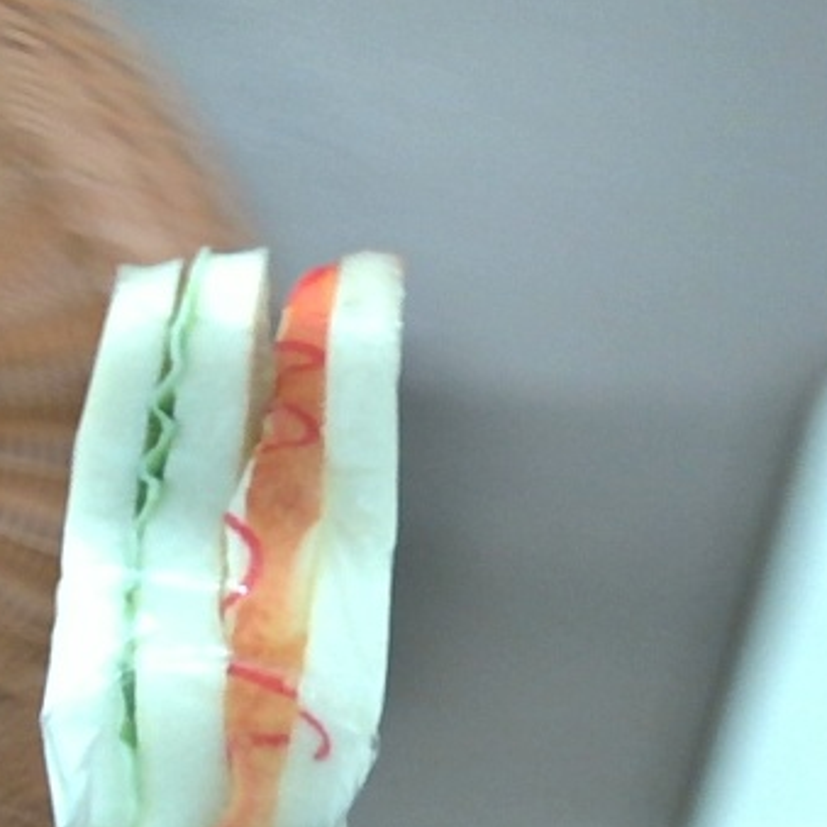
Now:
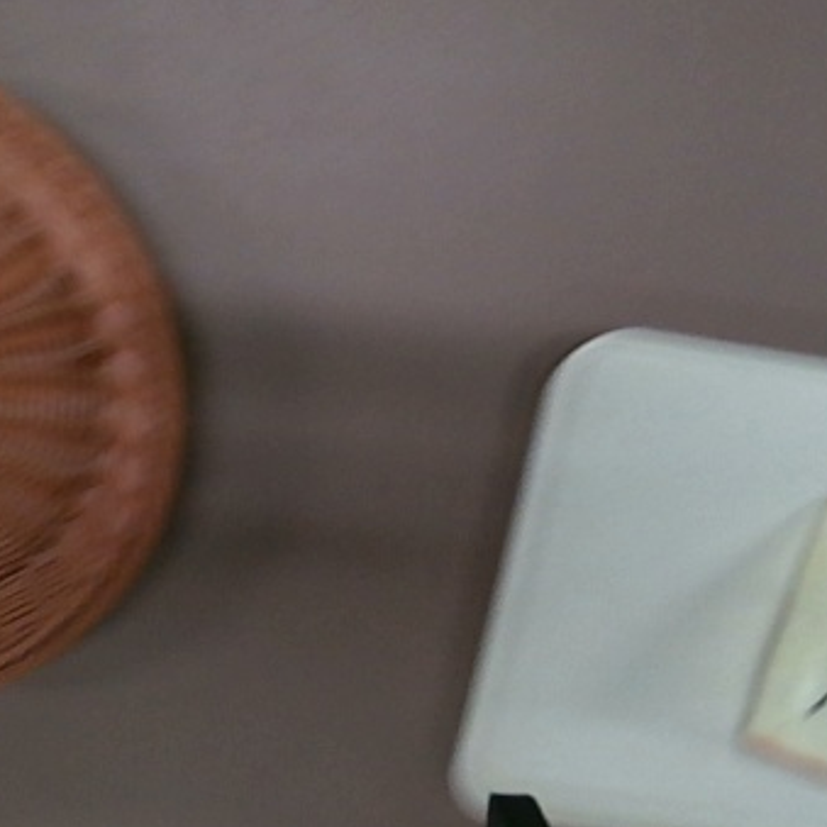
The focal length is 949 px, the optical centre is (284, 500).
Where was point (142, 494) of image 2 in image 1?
hidden
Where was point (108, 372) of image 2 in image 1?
hidden
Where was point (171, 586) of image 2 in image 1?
hidden
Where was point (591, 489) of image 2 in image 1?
out of view
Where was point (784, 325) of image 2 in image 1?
out of view
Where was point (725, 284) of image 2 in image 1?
out of view
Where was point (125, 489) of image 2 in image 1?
hidden
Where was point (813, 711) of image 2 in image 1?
out of view
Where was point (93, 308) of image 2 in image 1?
hidden
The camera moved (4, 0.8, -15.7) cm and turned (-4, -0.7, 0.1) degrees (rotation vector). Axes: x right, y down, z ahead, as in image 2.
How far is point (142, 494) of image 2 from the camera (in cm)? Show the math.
Match in image 1: hidden, so can't triangulate
Depth by eye ≈ 41.3 cm
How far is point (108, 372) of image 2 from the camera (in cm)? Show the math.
Match in image 1: hidden, so can't triangulate
Depth by eye ≈ 43.3 cm
